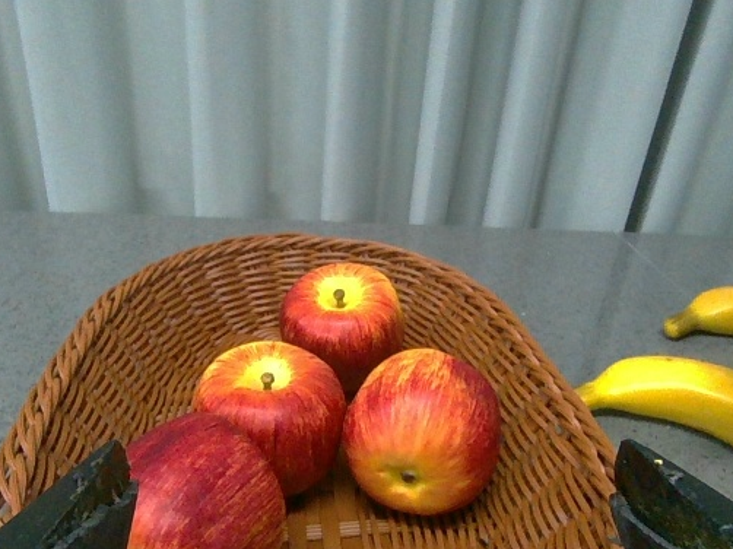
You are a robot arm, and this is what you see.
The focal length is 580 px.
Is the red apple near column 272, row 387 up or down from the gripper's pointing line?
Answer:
down
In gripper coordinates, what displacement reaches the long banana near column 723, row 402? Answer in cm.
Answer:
right by 22.5; down by 13.0; forward by 18.3
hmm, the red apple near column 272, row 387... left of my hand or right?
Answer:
left
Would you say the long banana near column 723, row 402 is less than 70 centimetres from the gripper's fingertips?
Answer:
Yes
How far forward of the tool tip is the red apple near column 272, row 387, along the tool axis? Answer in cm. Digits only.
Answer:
12.8
